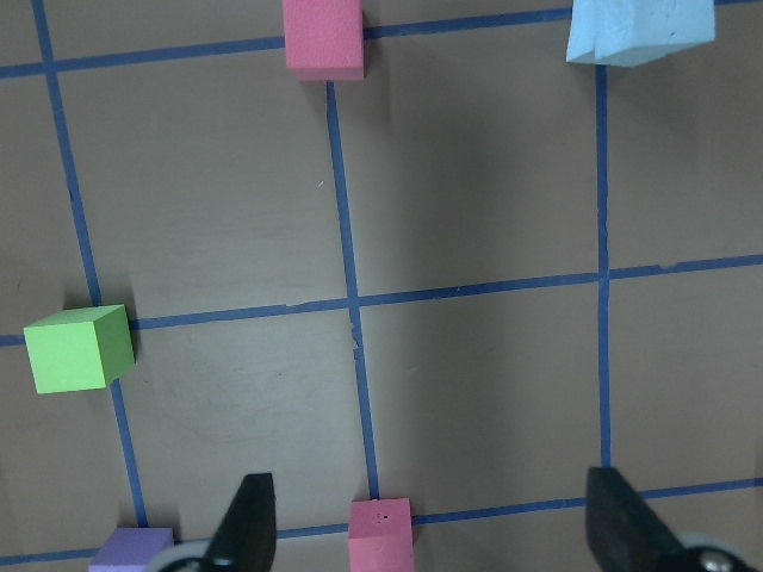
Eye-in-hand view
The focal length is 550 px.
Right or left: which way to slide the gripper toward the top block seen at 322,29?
left
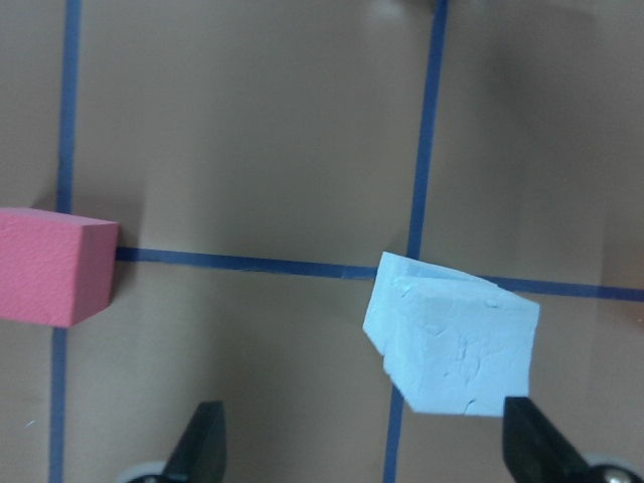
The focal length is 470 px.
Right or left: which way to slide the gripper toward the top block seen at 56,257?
left
